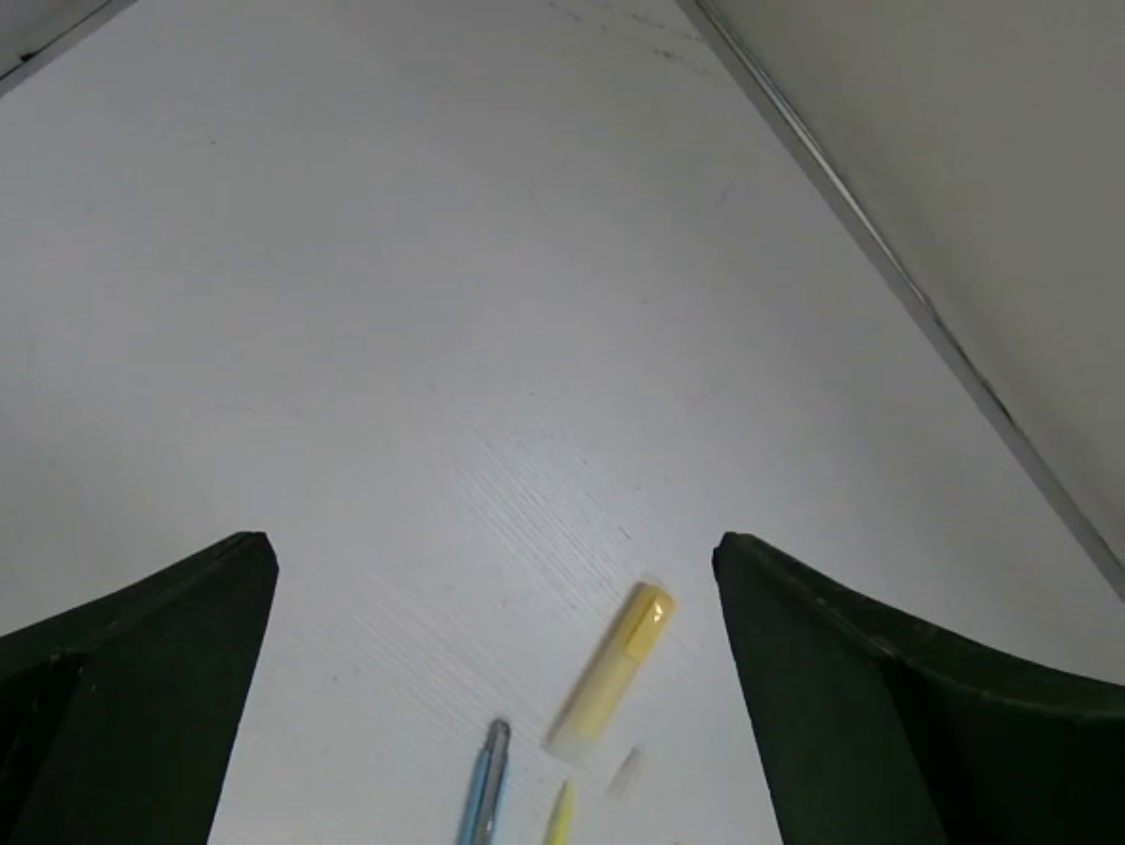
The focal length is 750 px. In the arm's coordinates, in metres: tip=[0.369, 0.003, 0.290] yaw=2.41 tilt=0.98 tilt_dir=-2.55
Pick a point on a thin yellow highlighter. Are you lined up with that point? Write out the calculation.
Thin yellow highlighter: pixel (562, 815)
Going straight down, the gripper lands at: (345, 517)
Gap right in the picture ≈ 0.130 m
Gap up in the picture ≈ -0.182 m
Picture right, in the arm's axes = (cos(yaw), sin(yaw)) = (cos(2.41), sin(2.41)) = (-0.744, 0.668)
Picture up, in the arm's axes = (-sin(yaw), cos(yaw)) = (-0.668, -0.744)
Move = gap right * picture right + gap up * picture up = 0.130 * (-0.744, 0.668) + (-0.182) * (-0.668, -0.744) = (0.025, 0.222) m
New position = tip + move = (0.369, 0.003) + (0.025, 0.222) = (0.394, 0.225) m
Distance to move = sqrt(0.025^2 + 0.222^2) = 0.223 m
Lined up (within 0.02 m)? 0.223 >= 0.02, so no
